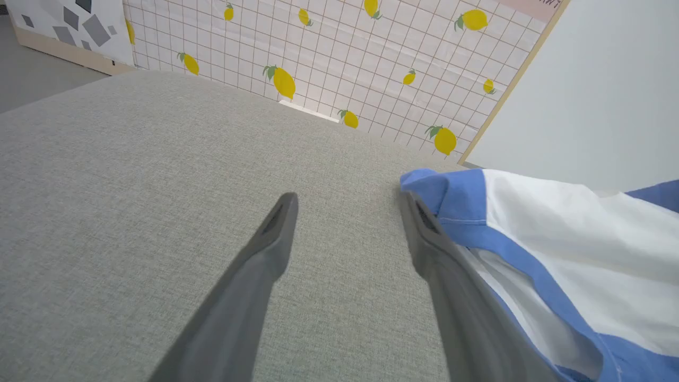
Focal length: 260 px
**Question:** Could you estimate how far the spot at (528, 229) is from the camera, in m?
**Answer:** 0.205m.

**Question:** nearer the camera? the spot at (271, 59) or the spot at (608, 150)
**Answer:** The spot at (271, 59).

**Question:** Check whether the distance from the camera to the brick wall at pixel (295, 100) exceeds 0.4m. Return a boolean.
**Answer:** Not in view.

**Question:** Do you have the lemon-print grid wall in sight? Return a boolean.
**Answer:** True

